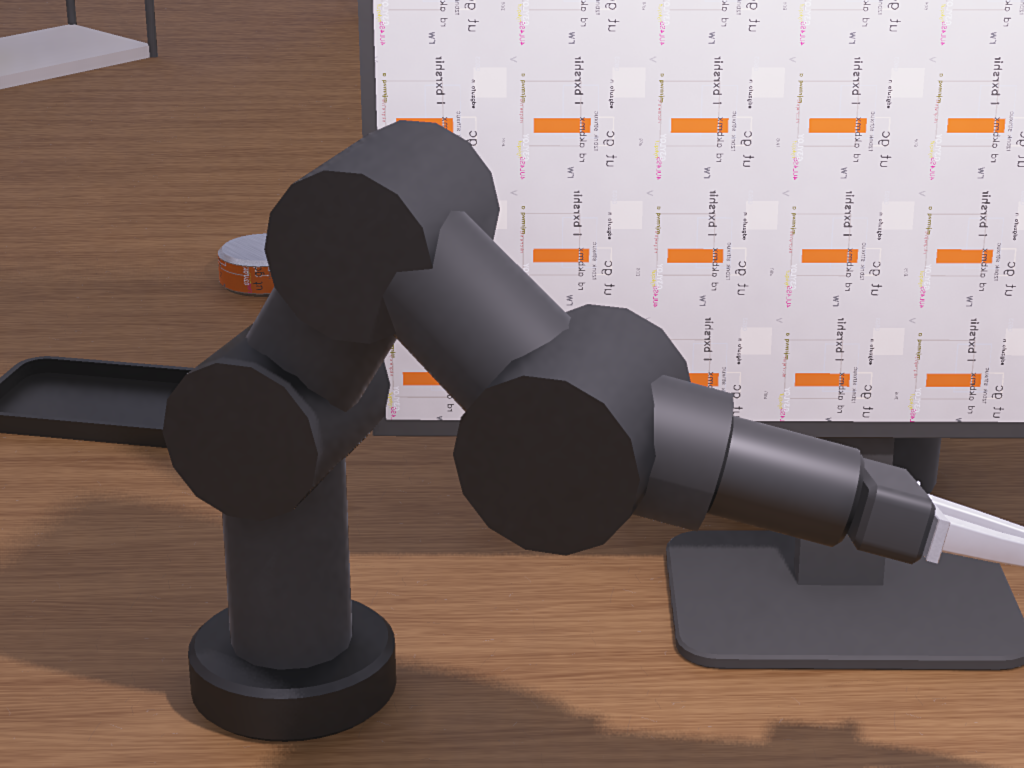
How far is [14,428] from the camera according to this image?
5.066ft

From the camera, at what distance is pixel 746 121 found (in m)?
1.168

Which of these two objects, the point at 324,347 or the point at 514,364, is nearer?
the point at 514,364

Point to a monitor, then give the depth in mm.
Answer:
[761, 257], 1200 mm

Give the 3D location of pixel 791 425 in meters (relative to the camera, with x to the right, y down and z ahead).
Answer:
(0.174, 0.026, 1.243)

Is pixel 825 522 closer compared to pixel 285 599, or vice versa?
pixel 825 522

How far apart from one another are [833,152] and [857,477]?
272 millimetres

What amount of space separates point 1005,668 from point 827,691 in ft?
0.372

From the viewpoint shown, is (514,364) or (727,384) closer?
(514,364)

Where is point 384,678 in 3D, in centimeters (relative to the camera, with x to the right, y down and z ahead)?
(-7.4, 17.2, 117.0)

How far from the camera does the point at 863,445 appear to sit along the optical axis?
1.258m

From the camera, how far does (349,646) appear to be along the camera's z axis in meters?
1.178

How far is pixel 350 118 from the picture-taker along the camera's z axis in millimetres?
2391

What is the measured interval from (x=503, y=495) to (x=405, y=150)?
0.654 feet

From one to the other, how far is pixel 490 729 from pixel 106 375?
24.25 inches

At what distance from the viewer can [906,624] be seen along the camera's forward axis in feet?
4.100

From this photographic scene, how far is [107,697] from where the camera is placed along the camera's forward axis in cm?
119.3

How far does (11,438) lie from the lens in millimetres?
1539
